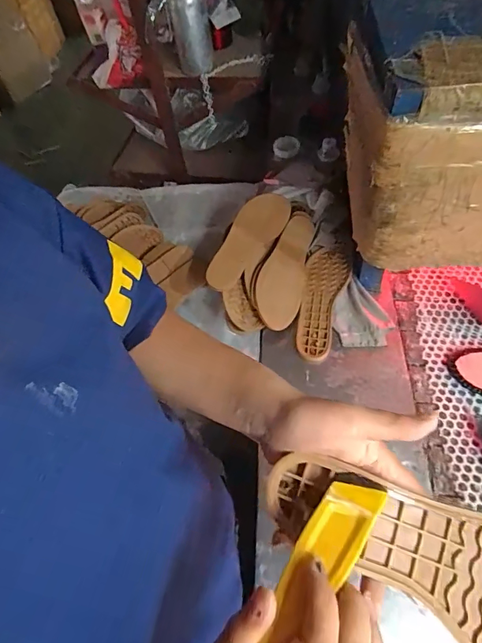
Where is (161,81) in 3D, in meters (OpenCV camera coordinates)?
(-0.185, -0.578, 0.882)

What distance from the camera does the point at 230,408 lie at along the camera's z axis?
0.341 metres

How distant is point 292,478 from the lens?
1.011 feet

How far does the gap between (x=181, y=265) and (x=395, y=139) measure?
1.561 ft

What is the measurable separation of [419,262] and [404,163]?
0.188 meters

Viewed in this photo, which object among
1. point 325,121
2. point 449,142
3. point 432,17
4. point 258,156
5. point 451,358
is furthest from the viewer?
point 258,156

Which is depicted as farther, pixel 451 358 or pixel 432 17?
pixel 451 358

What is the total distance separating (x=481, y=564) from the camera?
304 millimetres

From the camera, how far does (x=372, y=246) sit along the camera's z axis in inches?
25.30

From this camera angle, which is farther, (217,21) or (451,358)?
(217,21)

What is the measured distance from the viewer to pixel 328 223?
2.718ft

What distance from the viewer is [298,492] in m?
0.306

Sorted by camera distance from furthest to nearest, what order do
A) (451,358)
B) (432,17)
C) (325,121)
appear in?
1. (325,121)
2. (451,358)
3. (432,17)

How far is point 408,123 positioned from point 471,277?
417mm

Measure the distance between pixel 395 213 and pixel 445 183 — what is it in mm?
76

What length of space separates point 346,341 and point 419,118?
0.379 m

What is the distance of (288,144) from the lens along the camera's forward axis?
959 mm

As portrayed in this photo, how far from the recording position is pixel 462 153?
47.7 centimetres

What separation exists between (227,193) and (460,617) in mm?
830

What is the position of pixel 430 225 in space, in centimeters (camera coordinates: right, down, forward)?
(27.6, -14.8, 57.9)

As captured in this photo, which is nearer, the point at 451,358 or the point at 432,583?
the point at 432,583

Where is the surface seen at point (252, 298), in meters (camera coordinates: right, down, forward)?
(0.022, -0.055, 0.730)

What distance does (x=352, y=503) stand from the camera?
0.285m
